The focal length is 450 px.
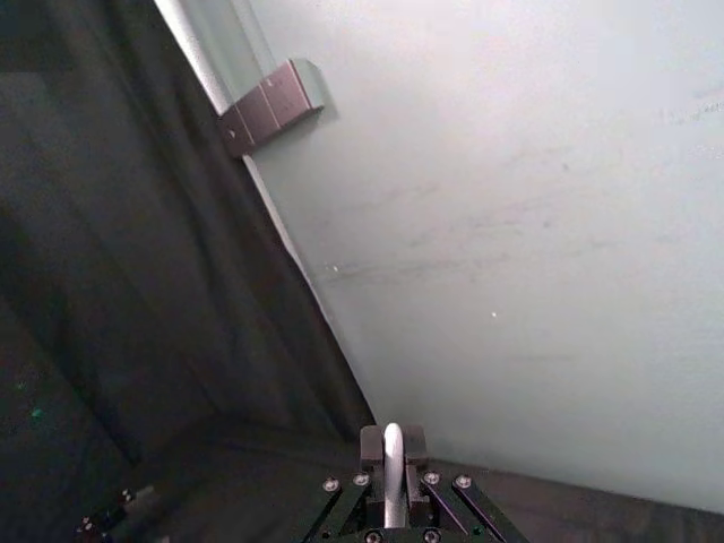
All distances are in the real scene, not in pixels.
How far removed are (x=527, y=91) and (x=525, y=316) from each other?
34.5cm

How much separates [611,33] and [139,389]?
0.958 m

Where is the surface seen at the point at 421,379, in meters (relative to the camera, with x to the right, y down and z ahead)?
(0.126, 0.225, 0.936)

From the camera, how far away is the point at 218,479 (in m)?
0.700

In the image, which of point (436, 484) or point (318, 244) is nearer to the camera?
point (436, 484)

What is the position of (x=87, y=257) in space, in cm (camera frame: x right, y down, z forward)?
(-50.8, -2.8, 82.0)

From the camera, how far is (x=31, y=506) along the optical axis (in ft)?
2.525

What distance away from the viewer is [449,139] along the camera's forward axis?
0.666m

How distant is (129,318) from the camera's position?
864 mm

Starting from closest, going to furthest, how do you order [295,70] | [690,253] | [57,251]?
[690,253] → [295,70] → [57,251]

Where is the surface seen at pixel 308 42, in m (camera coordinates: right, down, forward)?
(-0.088, -0.380, 0.732)

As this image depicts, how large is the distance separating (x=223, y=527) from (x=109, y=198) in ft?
2.016

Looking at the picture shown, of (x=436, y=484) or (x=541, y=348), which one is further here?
(x=541, y=348)

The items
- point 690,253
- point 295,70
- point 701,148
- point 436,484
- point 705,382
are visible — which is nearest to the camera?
point 436,484

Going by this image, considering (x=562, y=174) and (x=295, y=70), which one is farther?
(x=295, y=70)

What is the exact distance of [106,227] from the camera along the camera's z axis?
835mm

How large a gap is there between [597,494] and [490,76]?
50.7 cm

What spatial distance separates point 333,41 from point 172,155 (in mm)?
403

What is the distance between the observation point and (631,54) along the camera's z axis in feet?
1.627

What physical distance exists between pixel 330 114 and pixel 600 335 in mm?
562

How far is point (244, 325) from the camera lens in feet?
3.204

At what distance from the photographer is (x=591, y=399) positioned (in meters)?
0.719

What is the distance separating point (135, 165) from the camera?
856 mm
